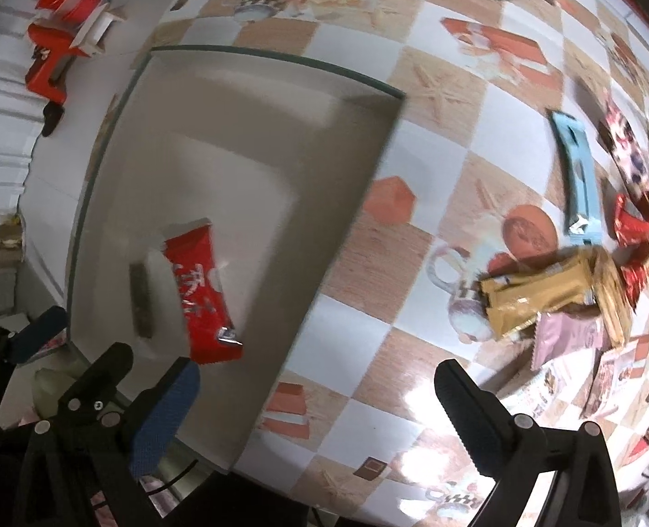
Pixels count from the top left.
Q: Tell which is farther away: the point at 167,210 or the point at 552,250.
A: The point at 167,210.
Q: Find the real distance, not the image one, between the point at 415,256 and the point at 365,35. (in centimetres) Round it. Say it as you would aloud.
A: Sixteen centimetres.
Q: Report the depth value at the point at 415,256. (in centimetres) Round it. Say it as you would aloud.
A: Seventeen centimetres.
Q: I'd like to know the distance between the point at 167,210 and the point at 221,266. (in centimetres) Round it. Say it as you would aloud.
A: Six centimetres.
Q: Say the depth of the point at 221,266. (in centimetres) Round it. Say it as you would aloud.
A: Eighteen centimetres.
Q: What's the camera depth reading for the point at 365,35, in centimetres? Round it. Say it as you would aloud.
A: Sixteen centimetres.
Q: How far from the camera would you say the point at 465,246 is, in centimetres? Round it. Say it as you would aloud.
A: Sixteen centimetres.
